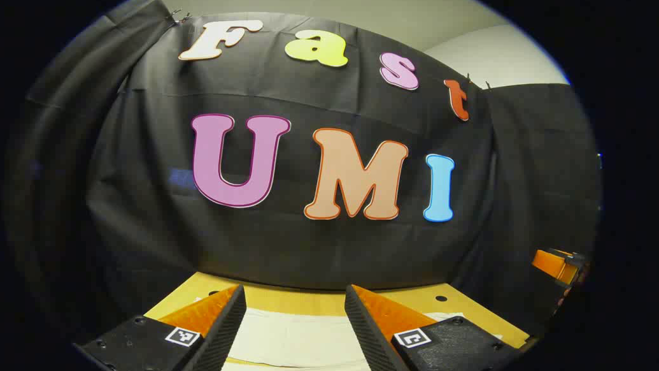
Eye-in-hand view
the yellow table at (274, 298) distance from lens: 581 millimeters
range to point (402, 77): 654 millimeters
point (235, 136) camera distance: 566 millimeters
